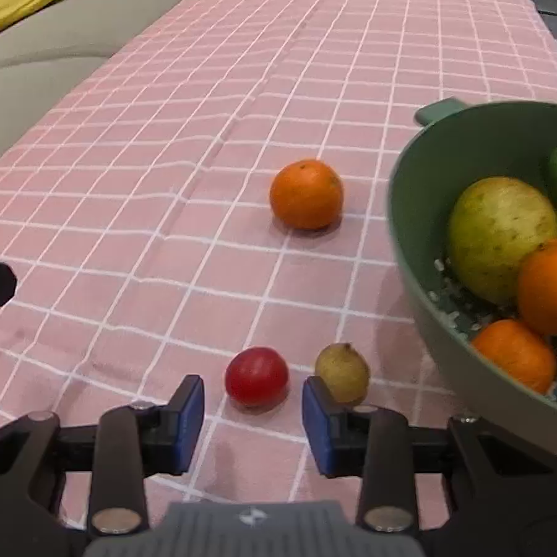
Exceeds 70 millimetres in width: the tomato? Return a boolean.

False

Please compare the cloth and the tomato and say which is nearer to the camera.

The tomato

